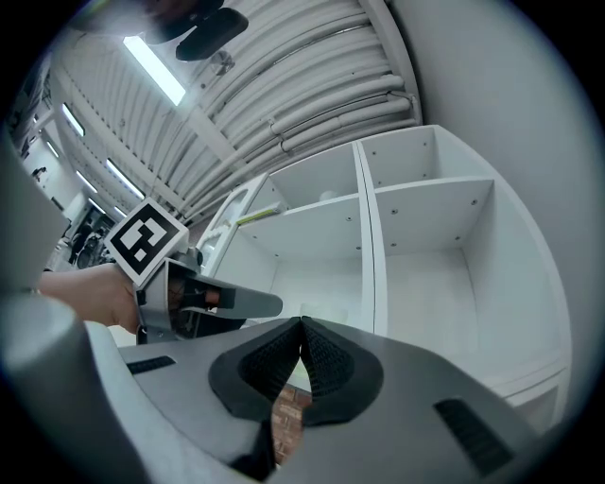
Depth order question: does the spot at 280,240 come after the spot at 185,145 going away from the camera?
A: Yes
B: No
B: No
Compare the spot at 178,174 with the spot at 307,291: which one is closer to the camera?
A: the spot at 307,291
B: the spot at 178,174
A: the spot at 307,291
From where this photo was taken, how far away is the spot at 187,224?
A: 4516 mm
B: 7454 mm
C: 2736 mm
C: 2736 mm
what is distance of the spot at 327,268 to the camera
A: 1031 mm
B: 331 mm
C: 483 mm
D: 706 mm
C: 483 mm
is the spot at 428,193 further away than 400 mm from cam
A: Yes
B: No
B: No
